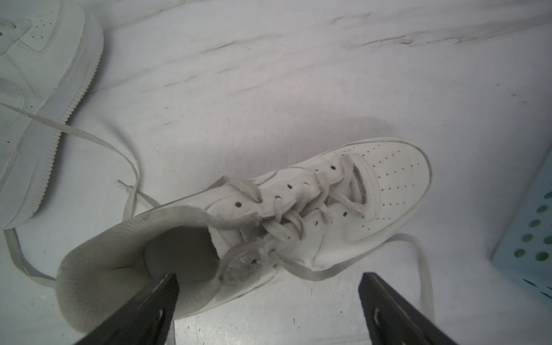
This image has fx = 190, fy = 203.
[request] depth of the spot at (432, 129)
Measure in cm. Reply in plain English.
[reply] The camera sees the spot at (432, 129) at a depth of 21.9 cm.
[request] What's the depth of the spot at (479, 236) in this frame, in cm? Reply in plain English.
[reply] The camera sees the spot at (479, 236) at a depth of 19.5 cm.
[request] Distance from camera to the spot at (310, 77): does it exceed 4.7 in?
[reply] yes
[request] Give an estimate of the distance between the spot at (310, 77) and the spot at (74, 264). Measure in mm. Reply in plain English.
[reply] The segment joining the spot at (310, 77) and the spot at (74, 264) has a length of 266 mm.
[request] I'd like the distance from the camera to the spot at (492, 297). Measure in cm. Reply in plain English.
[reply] Seen from the camera, the spot at (492, 297) lies at a depth of 18.5 cm.
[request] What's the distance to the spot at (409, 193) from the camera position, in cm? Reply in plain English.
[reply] The spot at (409, 193) is at a depth of 16.1 cm.
